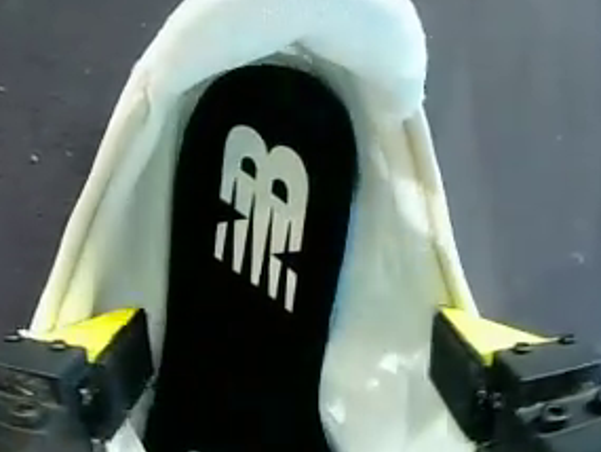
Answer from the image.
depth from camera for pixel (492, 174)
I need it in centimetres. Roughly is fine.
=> roughly 21 centimetres
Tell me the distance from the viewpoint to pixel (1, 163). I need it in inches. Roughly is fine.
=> roughly 6 inches
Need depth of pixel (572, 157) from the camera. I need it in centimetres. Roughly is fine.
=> roughly 22 centimetres
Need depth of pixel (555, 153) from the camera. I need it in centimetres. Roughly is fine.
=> roughly 22 centimetres
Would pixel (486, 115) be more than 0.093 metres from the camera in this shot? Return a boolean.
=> true
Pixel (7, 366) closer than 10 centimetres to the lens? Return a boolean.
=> true
